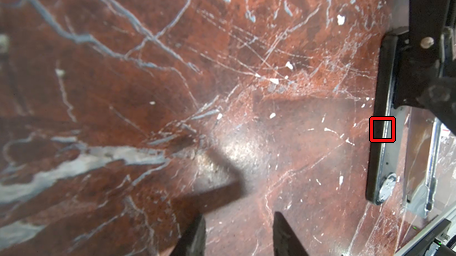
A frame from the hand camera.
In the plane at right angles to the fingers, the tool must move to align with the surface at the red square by 11.8 centimeters to the right and 1.2 centimeters up.
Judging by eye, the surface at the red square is 15.0 centimeters from the camera.
